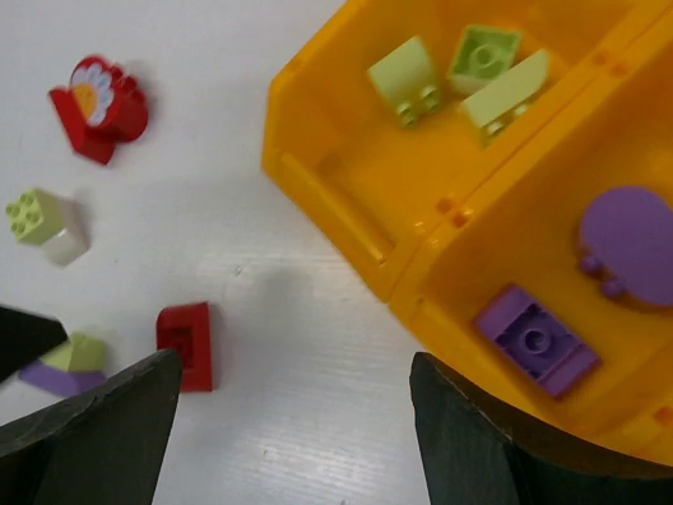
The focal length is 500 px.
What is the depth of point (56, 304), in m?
0.405
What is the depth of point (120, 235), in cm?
38.9
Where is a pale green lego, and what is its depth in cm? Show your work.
Position in the image: (404, 77)
Edges: (384, 100), (433, 67)
Size in pixels = sqrt((433 - 384)^2 + (100 - 67)^2) = 59 px
True size: about 3.1 cm
Depth = focal length * true size / size in pixels = 500 * 3.1 / 59 = 26.3 cm
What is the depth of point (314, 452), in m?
0.315
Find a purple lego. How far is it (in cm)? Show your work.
Position in the image: (514, 322)
Edges: (492, 301), (579, 380)
Size in pixels = sqrt((579 - 492)^2 + (380 - 301)^2) = 118 px
True size: about 5.7 cm
Depth = focal length * true size / size in pixels = 500 * 5.7 / 118 = 24.2 cm
